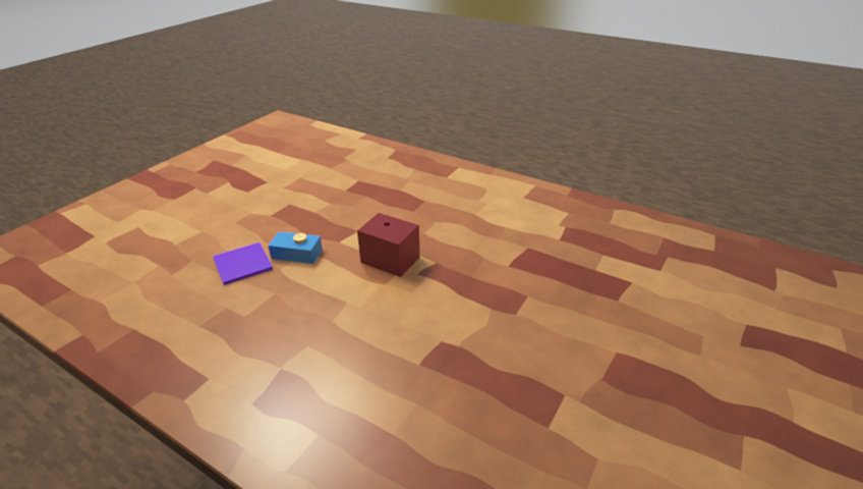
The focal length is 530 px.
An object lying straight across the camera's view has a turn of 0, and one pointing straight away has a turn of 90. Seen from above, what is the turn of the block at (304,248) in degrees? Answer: 12 degrees
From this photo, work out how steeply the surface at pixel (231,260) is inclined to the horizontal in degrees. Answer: 0 degrees
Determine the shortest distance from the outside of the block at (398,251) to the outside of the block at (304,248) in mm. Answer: 66mm
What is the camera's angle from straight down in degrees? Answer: 54 degrees
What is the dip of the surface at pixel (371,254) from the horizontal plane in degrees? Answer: 90 degrees
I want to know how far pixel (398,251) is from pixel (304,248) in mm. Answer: 142mm
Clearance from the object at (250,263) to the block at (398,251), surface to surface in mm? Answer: 123mm
